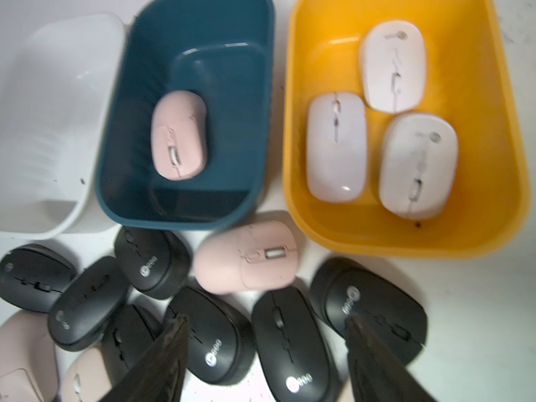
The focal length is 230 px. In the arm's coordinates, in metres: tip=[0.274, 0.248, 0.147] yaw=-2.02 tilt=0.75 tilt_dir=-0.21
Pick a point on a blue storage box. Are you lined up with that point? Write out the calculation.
Blue storage box: pixel (200, 45)
Going straight down, the gripper lands at: (296, 293)
Error right in the picture ≈ -0.117 m
Error up in the picture ≈ 0.281 m
Picture right, in the arm's axes = (cos(yaw), sin(yaw)) = (cos(-2.02), sin(-2.02)) = (-0.434, -0.901)
Picture up, in the arm's axes = (-sin(yaw), cos(yaw)) = (0.901, -0.434)
Move = error right * picture right + error up * picture up = -0.117 * (-0.434, -0.901) + 0.281 * (0.901, -0.434) = (0.304, -0.017) m
New position = tip + move = (0.274, 0.248) + (0.304, -0.017) = (0.578, 0.231) m
Distance to move = sqrt(0.304^2 + (-0.017)^2) = 0.304 m
Lined up (within 0.02 m)? 0.304 >= 0.02, so no
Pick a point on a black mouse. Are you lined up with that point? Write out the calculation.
Black mouse: pixel (33, 275)
Going straight down, the gripper lands at: (296, 293)
Error right in the picture ≈ -0.290 m
Error up in the picture ≈ 0.010 m
Picture right, in the arm's axes = (cos(yaw), sin(yaw)) = (cos(-2.02), sin(-2.02)) = (-0.434, -0.901)
Picture up, in the arm's axes = (-sin(yaw), cos(yaw)) = (0.901, -0.434)
Move = error right * picture right + error up * picture up = -0.290 * (-0.434, -0.901) + 0.010 * (0.901, -0.434) = (0.135, 0.257) m
New position = tip + move = (0.274, 0.248) + (0.135, 0.257) = (0.409, 0.505) m
Distance to move = sqrt(0.135^2 + 0.257^2) = 0.290 m
Lined up (within 0.02 m)? 0.290 >= 0.02, so no
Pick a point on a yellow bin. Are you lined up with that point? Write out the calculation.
Yellow bin: pixel (468, 92)
Going straight down, the gripper lands at: (296, 293)
Error right in the picture ≈ 0.157 m
Error up in the picture ≈ 0.160 m
Picture right, in the arm's axes = (cos(yaw), sin(yaw)) = (cos(-2.02), sin(-2.02)) = (-0.434, -0.901)
Picture up, in the arm's axes = (-sin(yaw), cos(yaw)) = (0.901, -0.434)
Move = error right * picture right + error up * picture up = 0.157 * (-0.434, -0.901) + 0.160 * (0.901, -0.434) = (0.076, -0.211) m
New position = tip + move = (0.274, 0.248) + (0.076, -0.211) = (0.350, 0.037) m
Distance to move = sqrt(0.076^2 + (-0.211)^2) = 0.224 m
Lined up (within 0.02 m)? 0.224 >= 0.02, so no
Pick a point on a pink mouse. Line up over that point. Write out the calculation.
Pink mouse: pixel (178, 126)
Going straight down, the gripper lands at: (296, 293)
Error right in the picture ≈ -0.120 m
Error up in the picture ≈ 0.157 m
Picture right, in the arm's axes = (cos(yaw), sin(yaw)) = (cos(-2.02), sin(-2.02)) = (-0.434, -0.901)
Picture up, in the arm's axes = (-sin(yaw), cos(yaw)) = (0.901, -0.434)
Move = error right * picture right + error up * picture up = -0.120 * (-0.434, -0.901) + 0.157 * (0.901, -0.434) = (0.194, 0.040) m
New position = tip + move = (0.274, 0.248) + (0.194, 0.040) = (0.468, 0.288) m
Distance to move = sqrt(0.194^2 + 0.040^2) = 0.198 m
Lined up already (within 0.02 m)? 0.198 >= 0.02, so no
